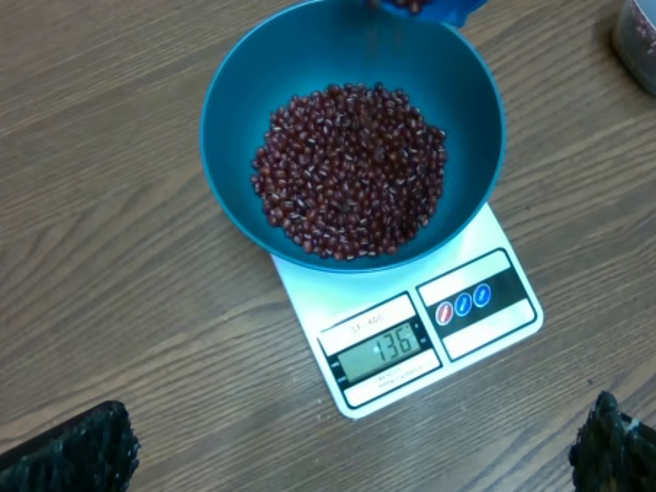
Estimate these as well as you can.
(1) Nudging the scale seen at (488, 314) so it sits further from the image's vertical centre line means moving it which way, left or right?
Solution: Right
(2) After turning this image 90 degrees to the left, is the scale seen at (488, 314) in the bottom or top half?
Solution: Top
